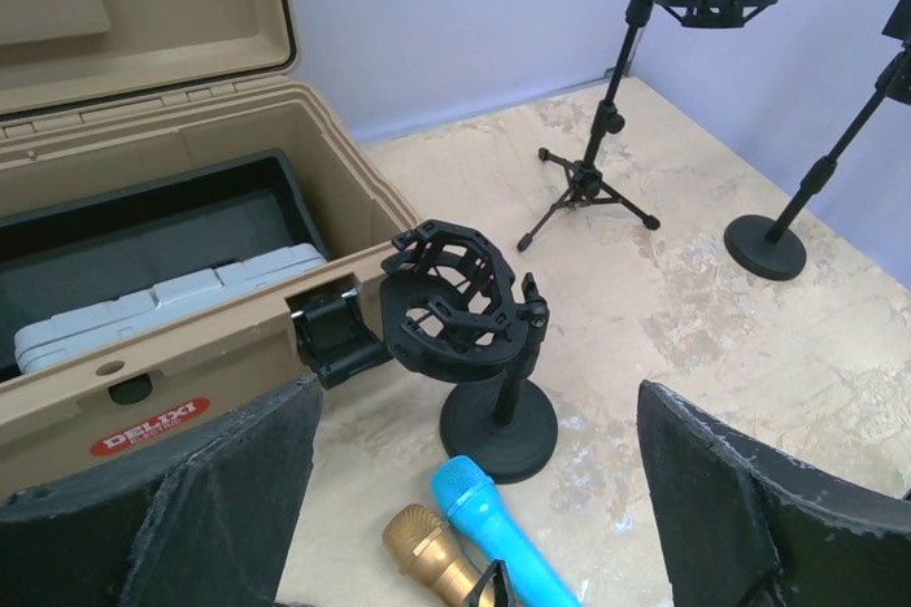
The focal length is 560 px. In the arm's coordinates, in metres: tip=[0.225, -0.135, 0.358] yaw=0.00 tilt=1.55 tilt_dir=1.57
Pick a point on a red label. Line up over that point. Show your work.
Red label: at (196, 406)
Spot straight below the gripper: below the picture
Gap right in the picture ≈ -0.188 m
Gap up in the picture ≈ 0.131 m
Picture right, in the arm's axes = (cos(yaw), sin(yaw)) = (cos(0.00), sin(0.00)) = (1.000, 0.000)
Picture up, in the arm's axes = (-sin(yaw), cos(yaw)) = (0.000, 1.000)
Move = gap right × picture right + gap up × picture up = -0.188 × (1.000, 0.000) + 0.131 × (0.000, 1.000) = (-0.188, 0.131) m
Goal = tip + move = (0.225, -0.135) + (-0.188, 0.131) = (0.037, -0.004) m
Distance to move = √((-0.188)² + 0.131²) = 0.229 m
Lined up to begin with (within 0.02 m)? 0.229 ≥ 0.02, so no
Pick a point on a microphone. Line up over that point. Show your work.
Microphone: at (418, 536)
Spot straight below the gripper: below the picture
Gap right in the picture ≈ -0.014 m
Gap up in the picture ≈ 0.055 m
Picture right, in the arm's axes = (cos(yaw), sin(yaw)) = (cos(0.00), sin(0.00)) = (1.000, 0.000)
Picture up, in the arm's axes = (-sin(yaw), cos(yaw)) = (0.000, 1.000)
Move = gap right × picture right + gap up × picture up = -0.014 × (1.000, 0.000) + 0.055 × (0.000, 1.000) = (-0.014, 0.055) m
Goal = tip + move = (0.225, -0.135) + (-0.014, 0.055) = (0.211, -0.080) m
Distance to move = √((-0.014)² + 0.055²) = 0.057 m
Lined up to begin with (within 0.02 m)? 0.057 ≥ 0.02, so no
